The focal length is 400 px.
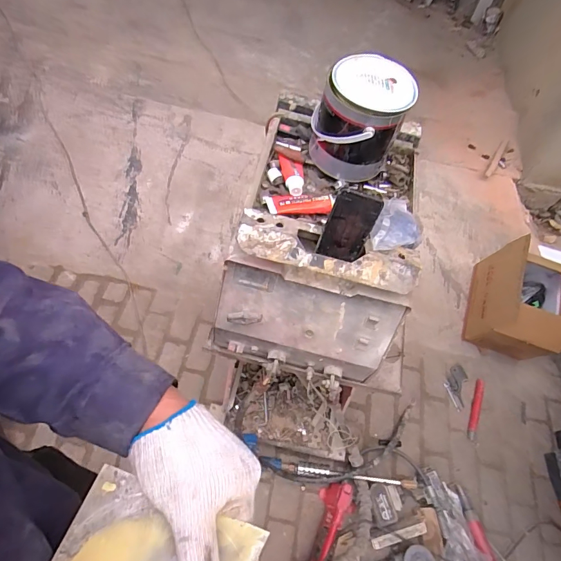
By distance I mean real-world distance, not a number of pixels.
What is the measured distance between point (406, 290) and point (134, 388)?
495 mm

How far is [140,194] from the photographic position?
69.29 inches

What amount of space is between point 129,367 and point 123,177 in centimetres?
166.4

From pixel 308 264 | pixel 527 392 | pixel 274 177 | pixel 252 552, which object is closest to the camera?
pixel 252 552

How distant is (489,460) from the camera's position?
140.6cm

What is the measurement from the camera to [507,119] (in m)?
2.023

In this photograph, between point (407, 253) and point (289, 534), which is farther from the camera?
point (289, 534)

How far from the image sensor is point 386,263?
0.673 meters

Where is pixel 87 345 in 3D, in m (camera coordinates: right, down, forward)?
(-0.154, 0.052, 0.321)

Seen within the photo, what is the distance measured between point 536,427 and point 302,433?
0.917m

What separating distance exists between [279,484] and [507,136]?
1.911 meters

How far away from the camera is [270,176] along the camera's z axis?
30.95 inches

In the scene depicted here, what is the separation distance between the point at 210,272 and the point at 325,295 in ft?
3.283

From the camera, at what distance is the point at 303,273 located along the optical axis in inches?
28.29

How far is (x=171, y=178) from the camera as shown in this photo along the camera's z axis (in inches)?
70.49

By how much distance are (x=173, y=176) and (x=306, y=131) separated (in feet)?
3.643

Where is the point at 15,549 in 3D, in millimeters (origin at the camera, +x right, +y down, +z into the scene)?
(-165, 168, 251)

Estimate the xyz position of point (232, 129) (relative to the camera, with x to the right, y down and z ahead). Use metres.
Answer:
(-0.224, -0.711, 1.883)

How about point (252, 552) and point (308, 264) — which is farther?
point (308, 264)

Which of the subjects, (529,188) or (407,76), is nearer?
(407,76)

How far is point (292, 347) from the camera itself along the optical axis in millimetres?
806

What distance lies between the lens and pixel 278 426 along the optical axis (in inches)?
50.52

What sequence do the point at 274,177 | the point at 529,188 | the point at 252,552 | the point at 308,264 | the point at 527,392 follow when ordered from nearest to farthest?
the point at 252,552
the point at 308,264
the point at 274,177
the point at 527,392
the point at 529,188
